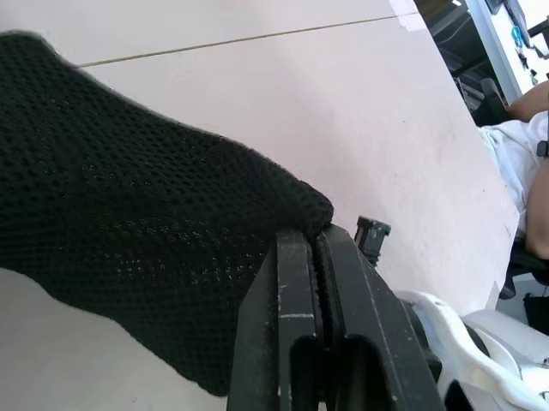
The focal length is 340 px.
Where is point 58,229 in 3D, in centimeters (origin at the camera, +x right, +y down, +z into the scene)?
(-7.3, 0.8, 11.4)

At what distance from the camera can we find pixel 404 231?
0.328 metres

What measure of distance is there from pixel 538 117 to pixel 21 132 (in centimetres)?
110.6

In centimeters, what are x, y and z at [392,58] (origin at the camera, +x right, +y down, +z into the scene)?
(15.1, -19.0, 43.0)

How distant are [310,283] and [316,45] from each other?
31.4 cm

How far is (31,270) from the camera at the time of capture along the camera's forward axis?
0.123 m

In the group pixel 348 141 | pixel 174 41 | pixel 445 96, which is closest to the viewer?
pixel 174 41

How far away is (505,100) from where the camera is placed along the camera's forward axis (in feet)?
3.306

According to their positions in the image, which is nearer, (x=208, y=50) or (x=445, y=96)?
(x=208, y=50)

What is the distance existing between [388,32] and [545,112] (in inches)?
27.85

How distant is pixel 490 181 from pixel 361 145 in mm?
315

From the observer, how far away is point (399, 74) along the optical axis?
42.8cm

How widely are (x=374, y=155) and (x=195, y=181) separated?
25.5 cm

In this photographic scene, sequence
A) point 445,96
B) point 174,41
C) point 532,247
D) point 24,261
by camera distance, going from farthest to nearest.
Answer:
1. point 532,247
2. point 445,96
3. point 174,41
4. point 24,261

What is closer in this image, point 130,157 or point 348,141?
point 130,157

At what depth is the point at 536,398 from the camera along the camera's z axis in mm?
109

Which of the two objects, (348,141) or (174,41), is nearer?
(174,41)

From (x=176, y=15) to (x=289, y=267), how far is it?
0.728 feet

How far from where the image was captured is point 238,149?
120 millimetres

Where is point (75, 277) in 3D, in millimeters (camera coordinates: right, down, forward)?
(-72, 26, 121)

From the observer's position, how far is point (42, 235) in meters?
0.113

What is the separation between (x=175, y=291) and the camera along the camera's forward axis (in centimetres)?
11.0

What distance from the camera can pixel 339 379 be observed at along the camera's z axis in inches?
2.40
